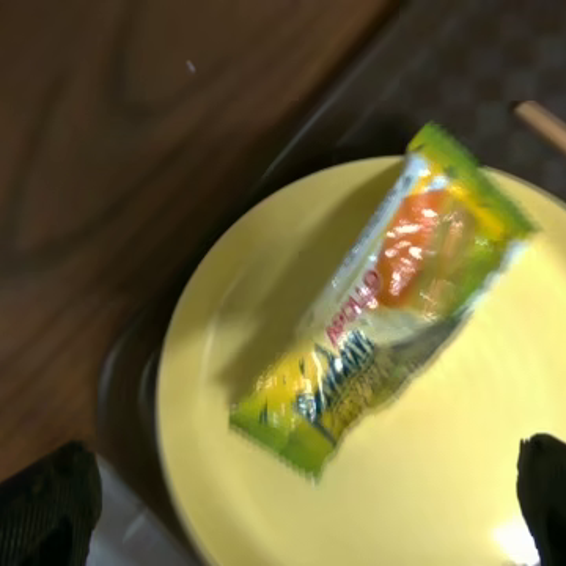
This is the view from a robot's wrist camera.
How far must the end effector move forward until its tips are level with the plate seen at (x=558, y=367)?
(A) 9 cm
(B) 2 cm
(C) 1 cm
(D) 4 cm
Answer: A
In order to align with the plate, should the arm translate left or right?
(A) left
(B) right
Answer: B
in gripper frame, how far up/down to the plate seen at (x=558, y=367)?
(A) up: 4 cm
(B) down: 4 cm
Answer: B
